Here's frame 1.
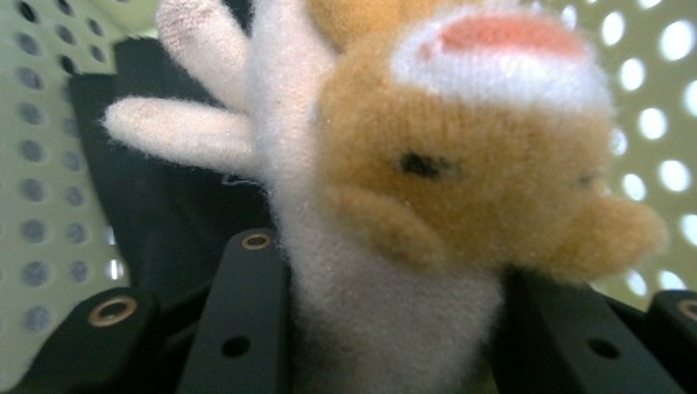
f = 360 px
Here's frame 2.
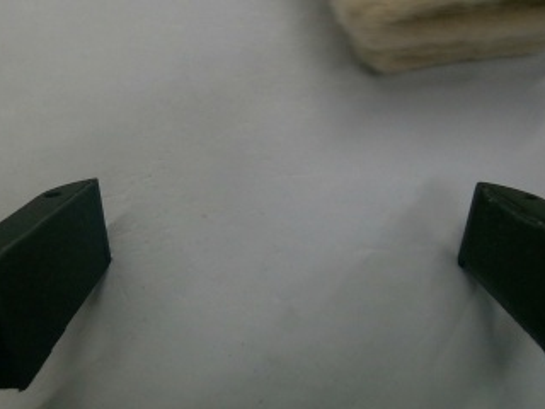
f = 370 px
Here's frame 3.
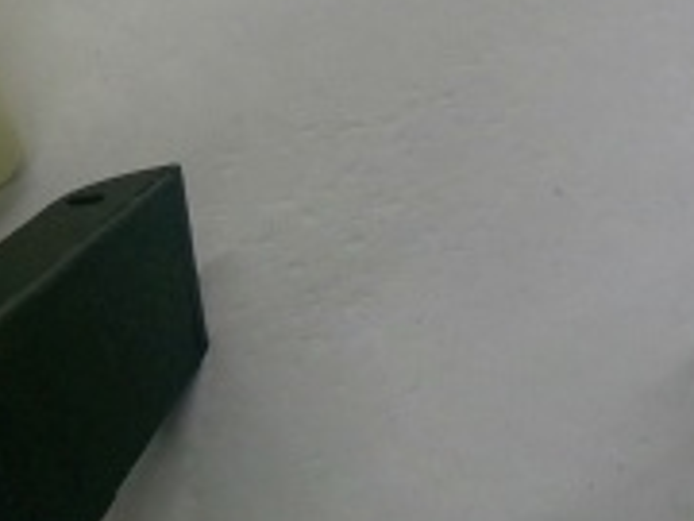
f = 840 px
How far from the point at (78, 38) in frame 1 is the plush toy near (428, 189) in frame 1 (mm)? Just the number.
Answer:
187
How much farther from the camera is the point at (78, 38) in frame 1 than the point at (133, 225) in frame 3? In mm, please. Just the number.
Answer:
79
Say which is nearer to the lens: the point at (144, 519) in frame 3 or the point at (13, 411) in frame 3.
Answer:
point at (13, 411) in frame 3
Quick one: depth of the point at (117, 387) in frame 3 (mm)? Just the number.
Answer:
80
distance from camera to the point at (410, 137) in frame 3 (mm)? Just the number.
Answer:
110
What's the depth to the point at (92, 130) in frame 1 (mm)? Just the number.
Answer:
147
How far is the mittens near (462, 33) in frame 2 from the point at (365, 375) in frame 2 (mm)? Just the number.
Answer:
97
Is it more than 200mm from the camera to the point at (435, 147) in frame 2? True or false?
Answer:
False.
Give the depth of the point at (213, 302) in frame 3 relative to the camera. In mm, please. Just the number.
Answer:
105
